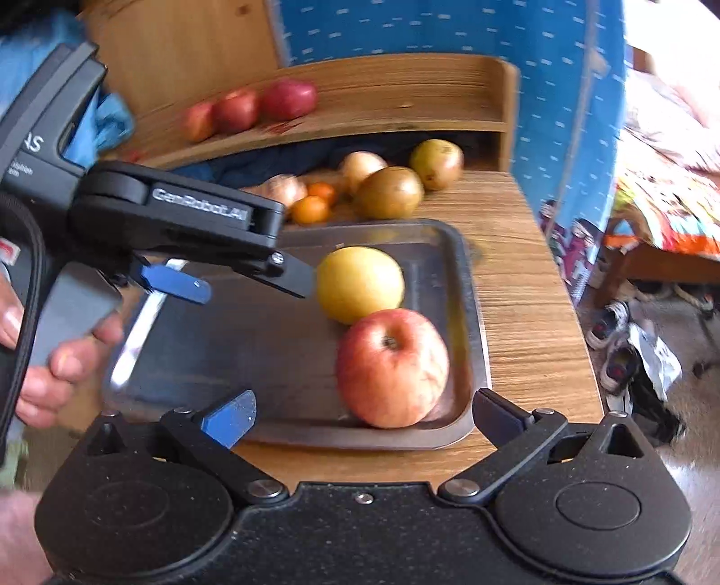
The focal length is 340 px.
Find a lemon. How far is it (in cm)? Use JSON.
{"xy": [360, 283], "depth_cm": 21.5}
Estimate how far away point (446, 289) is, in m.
0.257
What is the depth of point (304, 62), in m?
0.378
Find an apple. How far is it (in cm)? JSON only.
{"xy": [391, 367], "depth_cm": 16.2}
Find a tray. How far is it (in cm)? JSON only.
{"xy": [468, 288], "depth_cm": 23.9}
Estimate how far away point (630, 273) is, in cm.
91.4
